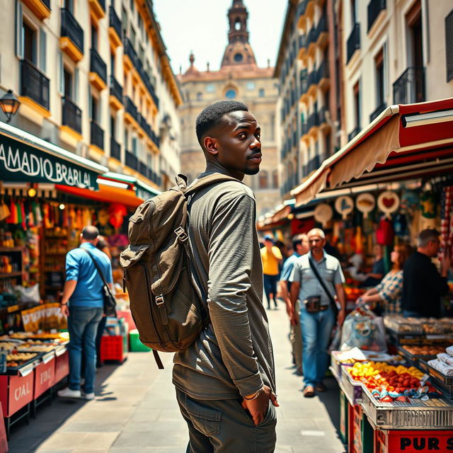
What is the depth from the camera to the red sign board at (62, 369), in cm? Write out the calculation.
Edges: (66, 350), (56, 383)
Physical size across the view ≈ 40.0 cm
Apparent size = sqrt((66 - 56)^2 + (383 - 350)^2) = 34 px
Focal length ≈ 530 px
Distance = focal length * physical size / apparent size = 530 * 40.0 / 34 = 623.5 cm
